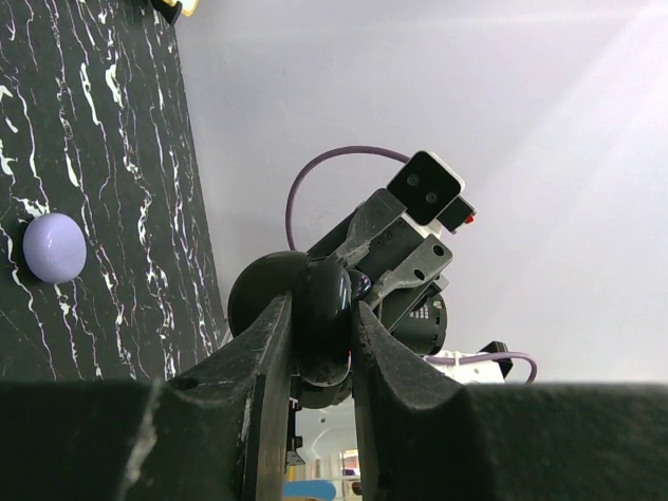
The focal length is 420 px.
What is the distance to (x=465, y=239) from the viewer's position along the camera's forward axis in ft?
2.449

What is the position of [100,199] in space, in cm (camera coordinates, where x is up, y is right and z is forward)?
(4.7, -21.2, 37.1)

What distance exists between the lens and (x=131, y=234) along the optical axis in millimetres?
425

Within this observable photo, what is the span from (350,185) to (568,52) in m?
0.403

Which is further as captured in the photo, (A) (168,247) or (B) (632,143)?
(B) (632,143)

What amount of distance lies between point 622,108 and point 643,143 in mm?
73

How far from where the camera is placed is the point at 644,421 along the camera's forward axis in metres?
0.035

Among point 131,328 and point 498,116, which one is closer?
point 131,328

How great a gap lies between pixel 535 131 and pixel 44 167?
69.0 centimetres

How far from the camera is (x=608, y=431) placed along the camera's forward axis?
35 millimetres

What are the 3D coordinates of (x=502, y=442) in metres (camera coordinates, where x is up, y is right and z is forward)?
(-0.016, 0.014, 0.035)

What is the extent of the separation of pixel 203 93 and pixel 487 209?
1.702 feet

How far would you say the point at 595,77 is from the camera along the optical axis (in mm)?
669

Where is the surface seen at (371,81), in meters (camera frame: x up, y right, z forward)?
(0.273, 0.061, 0.672)

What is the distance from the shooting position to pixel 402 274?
0.220 meters

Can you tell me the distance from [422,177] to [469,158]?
18.05 inches

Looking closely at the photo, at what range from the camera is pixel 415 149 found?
703 millimetres

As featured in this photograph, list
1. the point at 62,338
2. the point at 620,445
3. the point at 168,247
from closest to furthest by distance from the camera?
1. the point at 620,445
2. the point at 62,338
3. the point at 168,247

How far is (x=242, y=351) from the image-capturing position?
94mm

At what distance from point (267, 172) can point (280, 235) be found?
4.41 inches

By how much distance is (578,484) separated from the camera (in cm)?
3.4

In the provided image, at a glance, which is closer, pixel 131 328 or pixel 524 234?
pixel 131 328

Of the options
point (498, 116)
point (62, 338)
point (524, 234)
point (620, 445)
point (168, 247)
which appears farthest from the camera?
point (524, 234)
